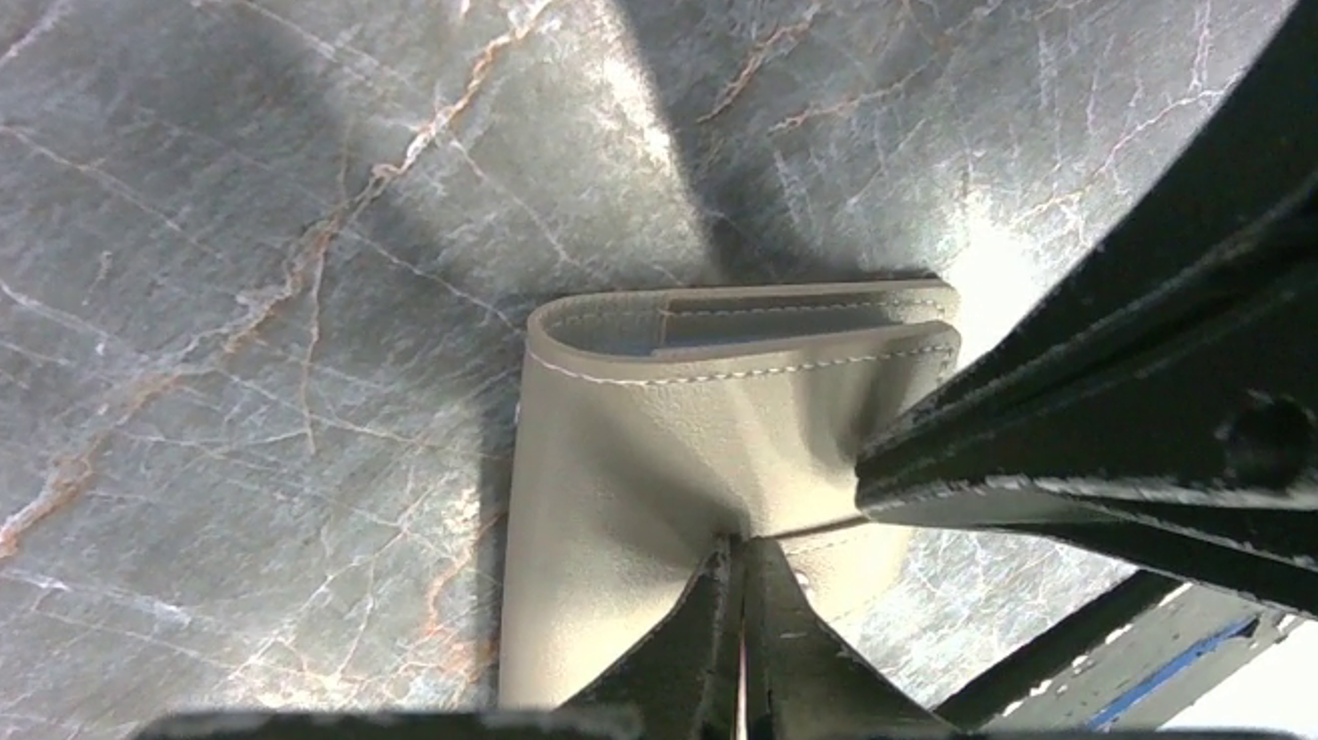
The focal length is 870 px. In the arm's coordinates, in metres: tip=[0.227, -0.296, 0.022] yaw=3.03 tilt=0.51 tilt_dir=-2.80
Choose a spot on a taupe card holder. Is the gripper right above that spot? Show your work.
Taupe card holder: pixel (709, 394)
Going straight down, the gripper lands at: (702, 495)
Gap right in the image: about -0.005 m
Gap up in the image: about 0.036 m
Image right, in the arm's axes = (cos(yaw), sin(yaw)) = (cos(3.03), sin(3.03)) = (-0.994, 0.111)
Image up, in the arm's axes = (-sin(yaw), cos(yaw)) = (-0.111, -0.994)
Move = gap right * image right + gap up * image up = -0.005 * (-0.994, 0.111) + 0.036 * (-0.111, -0.994) = (0.001, -0.036) m
Target = tip + move = (0.227, -0.296) + (0.001, -0.036) = (0.228, -0.332) m
Length of the move = sqrt(0.001^2 + (-0.036)^2) = 0.036 m
Lined up (within 0.02 m)? 0.036 >= 0.02, so no
